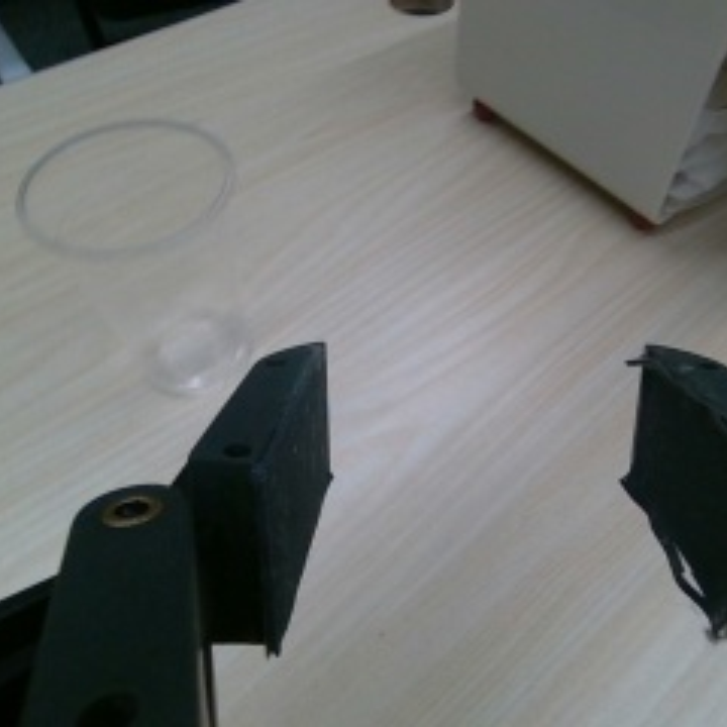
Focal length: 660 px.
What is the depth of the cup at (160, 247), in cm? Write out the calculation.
Actual span ≈ 6.4 cm
Opposite edges: (91, 305), (235, 185)
Span in the image = √((235 − 91)² + (305 − 185)²) = 187 px
Distance from the camera = focal length × actual span ÷ span in the image = 660 × 6.4 ÷ 187 = 22.6 cm
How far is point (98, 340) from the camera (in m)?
0.297
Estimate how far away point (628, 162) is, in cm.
32.0
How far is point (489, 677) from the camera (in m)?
0.219
